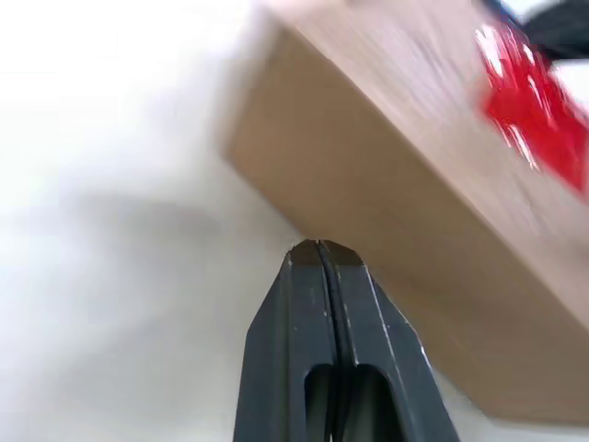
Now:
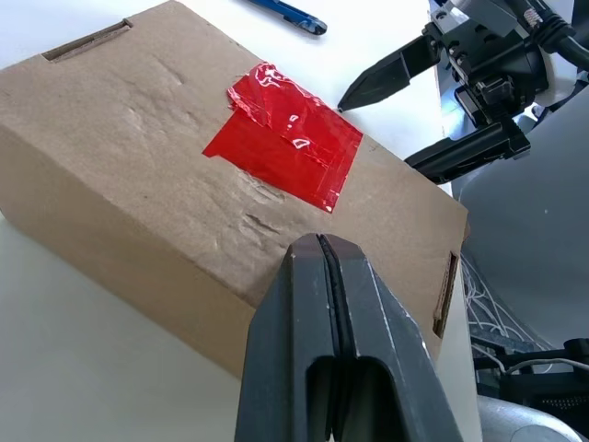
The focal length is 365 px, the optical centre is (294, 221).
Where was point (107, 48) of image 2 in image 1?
out of view
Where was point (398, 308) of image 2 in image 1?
on the gripper
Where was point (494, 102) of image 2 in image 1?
out of view
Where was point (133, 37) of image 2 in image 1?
out of view
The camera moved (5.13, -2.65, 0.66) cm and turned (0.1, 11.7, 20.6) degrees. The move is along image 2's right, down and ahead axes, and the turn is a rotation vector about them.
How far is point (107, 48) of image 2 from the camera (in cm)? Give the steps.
Match in image 1: out of view, so can't triangulate
Depth ≈ 12.4 cm
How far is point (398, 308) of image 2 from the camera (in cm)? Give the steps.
Match in image 1: it moves with the camera, so can't triangulate
Depth ≈ 7.0 cm
